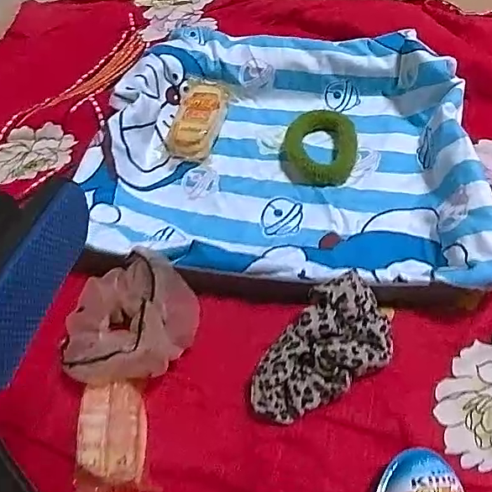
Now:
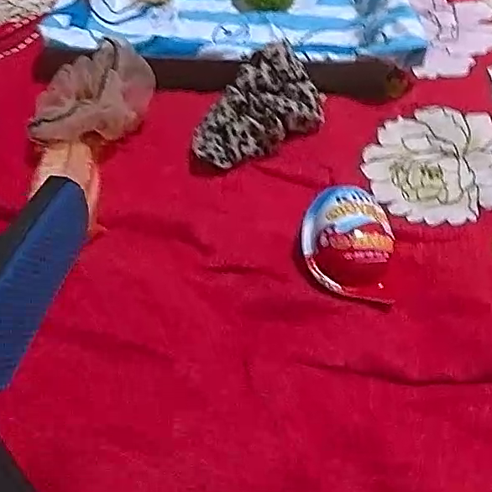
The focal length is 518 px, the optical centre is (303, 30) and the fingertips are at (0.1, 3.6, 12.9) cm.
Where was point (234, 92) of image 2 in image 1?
[295, 341]
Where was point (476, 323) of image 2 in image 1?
out of view
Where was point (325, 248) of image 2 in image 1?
out of view
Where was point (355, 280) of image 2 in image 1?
out of view
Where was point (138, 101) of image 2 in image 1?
[182, 329]
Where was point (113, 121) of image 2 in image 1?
[157, 363]
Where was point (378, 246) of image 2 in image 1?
out of view
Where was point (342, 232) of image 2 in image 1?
out of view
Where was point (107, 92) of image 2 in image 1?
[146, 332]
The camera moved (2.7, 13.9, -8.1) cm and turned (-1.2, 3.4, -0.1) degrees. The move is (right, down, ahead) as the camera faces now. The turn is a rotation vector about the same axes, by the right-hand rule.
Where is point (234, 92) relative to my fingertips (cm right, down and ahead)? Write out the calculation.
In image 1: (295, 341)
Lens distortion: too large to triangulate
Estimated depth ≈ 35.6 cm
Right of the camera = (x − centre x) × depth ÷ focal length = (234 − 303) × 35.6 ÷ 518 = -4.7 cm
Down from the camera = (y − centre y) × depth ÷ focal length = (92 − 30) × 35.6 ÷ 518 = 4.3 cm
From the fingertips = (right, down, depth) − fingertips = (-4.7, 4.3, 35.6) − (0.1, 3.6, 12.9) = (-4.8, 0.7, 22.7) cm
Between the fingers? no
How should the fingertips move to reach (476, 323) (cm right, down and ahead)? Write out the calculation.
In image 1: out of view, so can't triangulate
Estimated depth ≈ 23.5 cm
Right of the camera ≈ 9.3 cm
Down from the camera ≈ 15.8 cm
From the fingertips = (right, down, depth) − fingertips = (9.3, 15.8, 23.5) − (0.1, 3.6, 12.9) = (9.2, 12.2, 10.6) cm
Between the fingers? no
